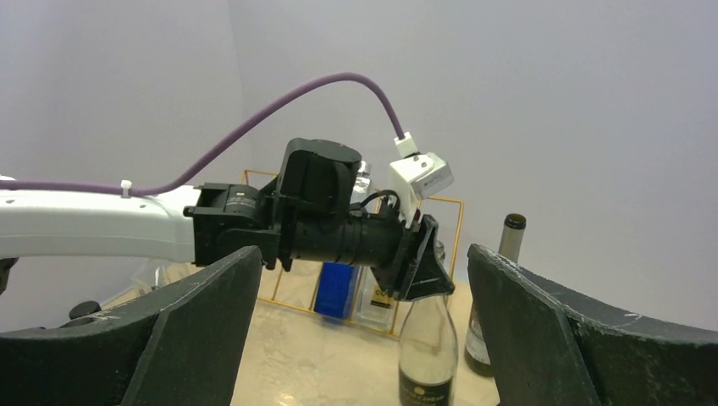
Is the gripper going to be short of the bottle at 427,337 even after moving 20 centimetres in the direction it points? no
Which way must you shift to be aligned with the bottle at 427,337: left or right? right
